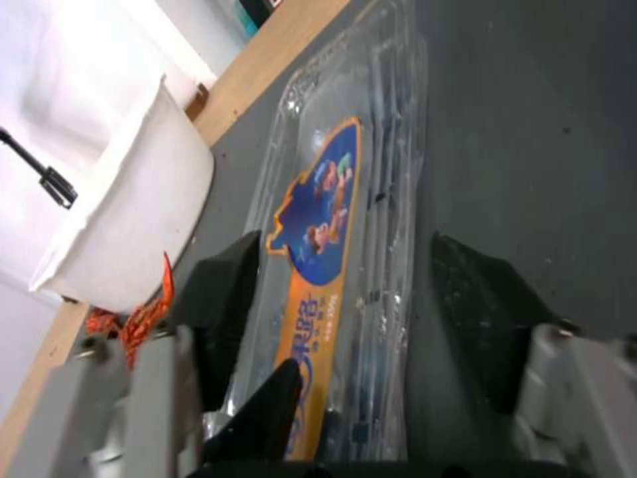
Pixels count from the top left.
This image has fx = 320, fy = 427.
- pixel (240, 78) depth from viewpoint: 499 millimeters
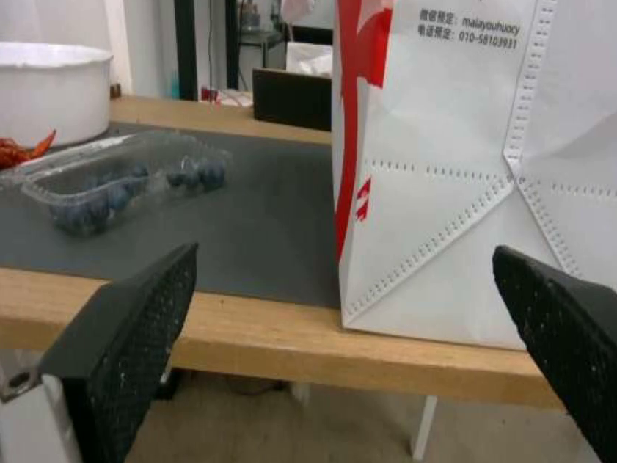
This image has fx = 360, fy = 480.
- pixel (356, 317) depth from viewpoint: 236 millimeters
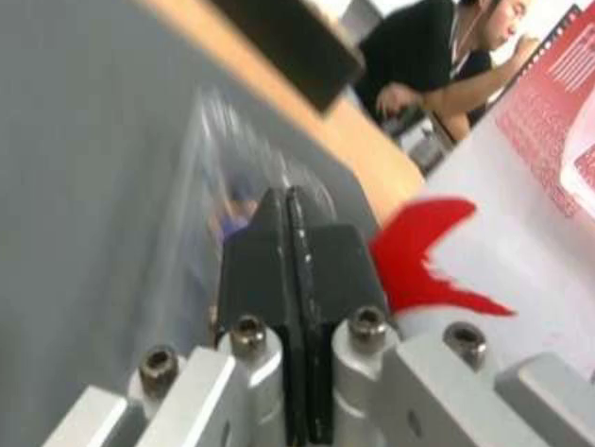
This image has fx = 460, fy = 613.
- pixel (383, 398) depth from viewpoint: 94 millimeters
